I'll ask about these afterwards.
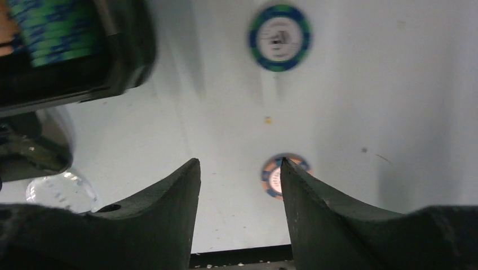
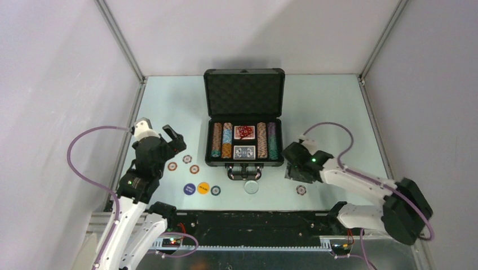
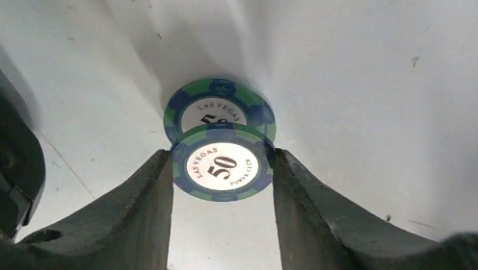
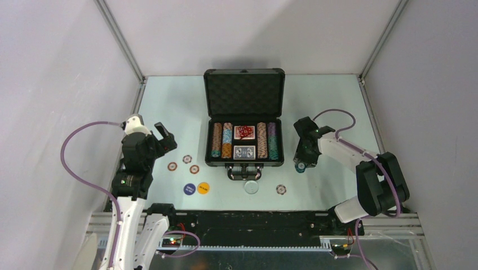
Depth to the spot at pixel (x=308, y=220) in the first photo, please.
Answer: 9.0 cm.
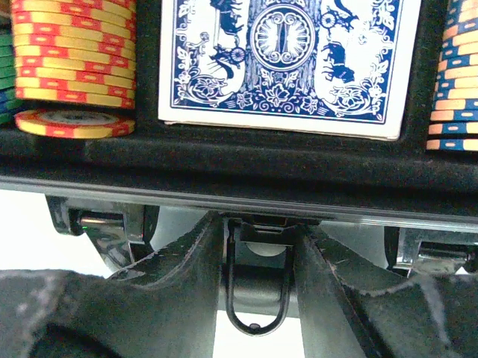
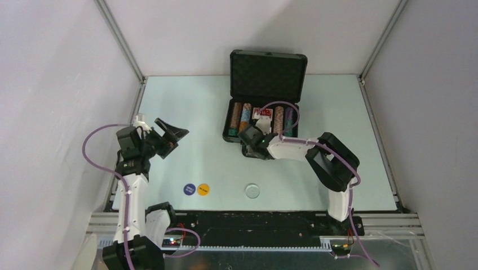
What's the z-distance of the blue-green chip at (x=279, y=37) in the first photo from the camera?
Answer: 15.1 cm.
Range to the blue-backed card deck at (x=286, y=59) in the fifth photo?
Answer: 10.6 cm.
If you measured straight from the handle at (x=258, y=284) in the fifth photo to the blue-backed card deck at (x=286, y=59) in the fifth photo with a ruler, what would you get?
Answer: 8.3 cm.
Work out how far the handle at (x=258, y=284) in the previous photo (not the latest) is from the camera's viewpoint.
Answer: 12.4 cm.
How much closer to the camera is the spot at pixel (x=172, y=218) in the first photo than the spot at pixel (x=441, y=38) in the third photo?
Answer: 5.8 cm.
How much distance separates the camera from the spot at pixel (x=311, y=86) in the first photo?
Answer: 16.5 cm.
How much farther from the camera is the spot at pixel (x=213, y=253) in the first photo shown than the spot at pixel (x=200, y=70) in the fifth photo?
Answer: 12.7 cm.
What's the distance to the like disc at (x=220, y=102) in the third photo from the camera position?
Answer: 15.6 cm.
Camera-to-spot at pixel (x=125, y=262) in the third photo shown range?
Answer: 7.3 cm.
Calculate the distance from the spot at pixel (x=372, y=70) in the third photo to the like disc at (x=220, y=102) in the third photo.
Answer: 5.8 cm.
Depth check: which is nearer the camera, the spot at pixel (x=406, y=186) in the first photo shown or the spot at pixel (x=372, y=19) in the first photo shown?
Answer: The spot at pixel (x=372, y=19) in the first photo shown.
